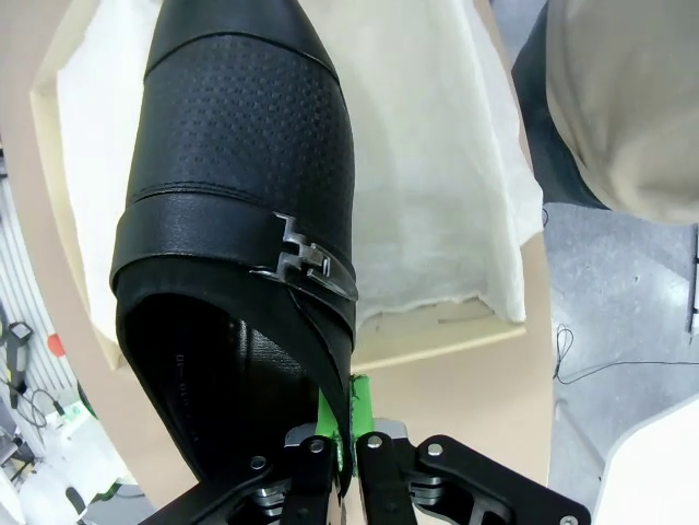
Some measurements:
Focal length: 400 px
Input: Give me the depth of pixel x=69, y=406.
Output: around 613 mm
Input: If you measured straight from pixel x=502, y=439 to pixel x=283, y=266 with a ruler, what would you get?
Output: around 424 mm
Input: Okay, pixel x=283, y=266 versus pixel x=42, y=303: which one's closer to the camera?
Output: pixel x=283, y=266
Input: Between pixel x=69, y=406 and pixel x=381, y=302, what's the distance?
Output: around 670 mm
Input: I'd like the distance from the camera to pixel x=198, y=191.
Output: around 105 mm
Input: Quick one: depth of pixel x=381, y=302?
Output: around 358 mm
